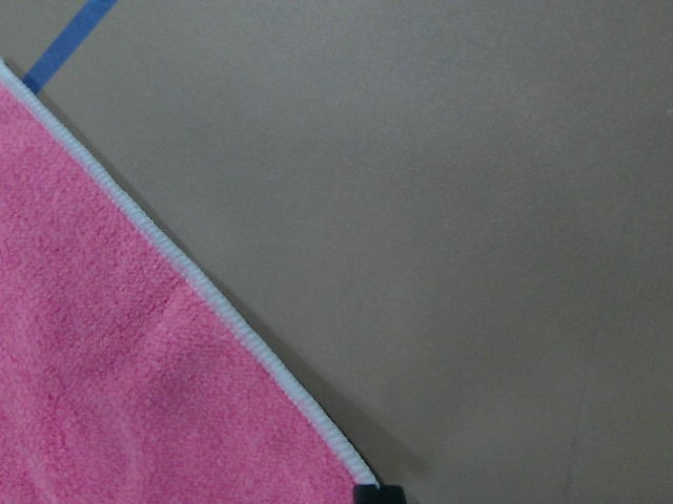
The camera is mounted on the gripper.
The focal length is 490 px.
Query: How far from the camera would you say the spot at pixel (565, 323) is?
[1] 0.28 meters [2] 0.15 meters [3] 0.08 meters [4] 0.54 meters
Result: 2
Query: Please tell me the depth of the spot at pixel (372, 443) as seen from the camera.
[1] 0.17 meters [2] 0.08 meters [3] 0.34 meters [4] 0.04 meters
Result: 1
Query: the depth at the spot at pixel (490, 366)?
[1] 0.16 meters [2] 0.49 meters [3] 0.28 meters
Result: 1
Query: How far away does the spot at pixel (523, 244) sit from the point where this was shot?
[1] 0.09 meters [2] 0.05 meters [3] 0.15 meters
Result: 3
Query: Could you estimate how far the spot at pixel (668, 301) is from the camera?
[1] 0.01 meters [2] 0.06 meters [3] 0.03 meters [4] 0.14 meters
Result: 4
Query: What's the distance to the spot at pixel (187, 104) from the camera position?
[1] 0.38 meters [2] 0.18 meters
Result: 2
